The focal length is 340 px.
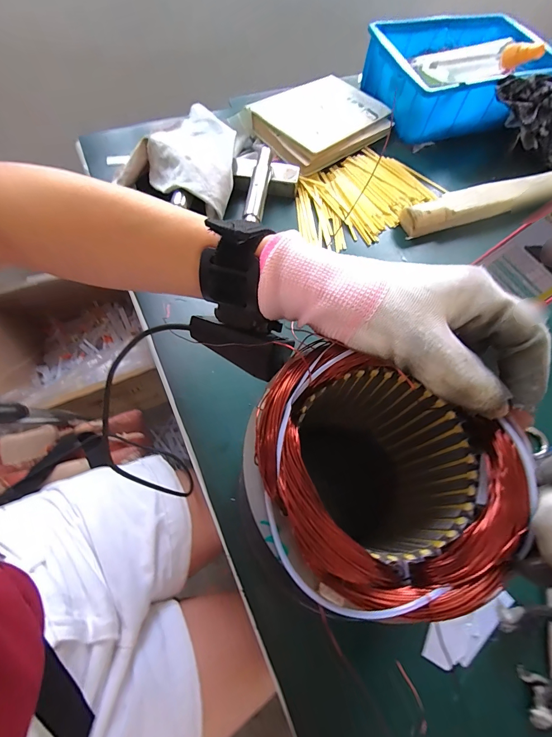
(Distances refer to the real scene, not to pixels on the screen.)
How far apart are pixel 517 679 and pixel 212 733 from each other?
340 millimetres

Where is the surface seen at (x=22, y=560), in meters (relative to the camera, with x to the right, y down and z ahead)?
(-0.262, 0.198, 0.347)

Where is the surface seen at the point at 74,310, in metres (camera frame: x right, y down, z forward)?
(-0.605, -0.173, 1.009)

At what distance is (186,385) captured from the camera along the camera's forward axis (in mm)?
352

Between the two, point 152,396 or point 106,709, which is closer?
point 106,709

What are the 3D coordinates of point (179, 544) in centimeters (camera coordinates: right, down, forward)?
(-13.0, 23.7, 45.5)

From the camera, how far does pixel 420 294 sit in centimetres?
16.2

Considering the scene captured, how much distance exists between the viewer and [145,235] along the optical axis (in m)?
0.194

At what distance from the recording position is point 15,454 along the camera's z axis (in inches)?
20.96

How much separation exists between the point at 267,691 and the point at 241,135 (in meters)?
0.758

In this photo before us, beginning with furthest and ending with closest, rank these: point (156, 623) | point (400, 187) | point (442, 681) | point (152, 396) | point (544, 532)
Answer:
1. point (152, 396)
2. point (400, 187)
3. point (156, 623)
4. point (442, 681)
5. point (544, 532)

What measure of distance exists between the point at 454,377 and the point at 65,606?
1.366 ft

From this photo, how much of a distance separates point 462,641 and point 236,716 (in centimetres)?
30.1

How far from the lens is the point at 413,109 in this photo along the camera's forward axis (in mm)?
528

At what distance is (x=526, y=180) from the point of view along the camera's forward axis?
491 mm

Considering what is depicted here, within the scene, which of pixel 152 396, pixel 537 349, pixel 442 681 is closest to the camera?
pixel 537 349

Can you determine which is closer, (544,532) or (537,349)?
(544,532)

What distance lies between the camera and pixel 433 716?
23.4cm

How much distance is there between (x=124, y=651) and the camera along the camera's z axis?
0.370 m

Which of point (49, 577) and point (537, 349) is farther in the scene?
point (49, 577)

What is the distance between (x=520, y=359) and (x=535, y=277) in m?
0.253

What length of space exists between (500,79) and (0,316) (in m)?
1.076

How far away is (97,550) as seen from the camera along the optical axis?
1.370 ft
